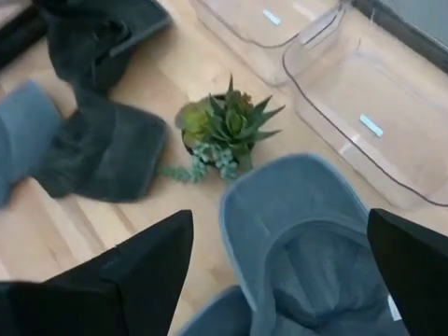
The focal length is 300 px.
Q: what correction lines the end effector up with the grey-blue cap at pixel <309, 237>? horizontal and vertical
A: right by 6.4 cm, down by 15.5 cm
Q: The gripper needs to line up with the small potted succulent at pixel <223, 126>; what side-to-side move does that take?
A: left by 4.2 cm
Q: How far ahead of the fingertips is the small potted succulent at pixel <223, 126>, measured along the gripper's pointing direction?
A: ~25.5 cm
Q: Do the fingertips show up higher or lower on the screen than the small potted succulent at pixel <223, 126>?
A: lower
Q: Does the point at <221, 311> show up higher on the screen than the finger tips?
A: no
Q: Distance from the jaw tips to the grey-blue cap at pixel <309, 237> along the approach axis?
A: ~22.6 cm
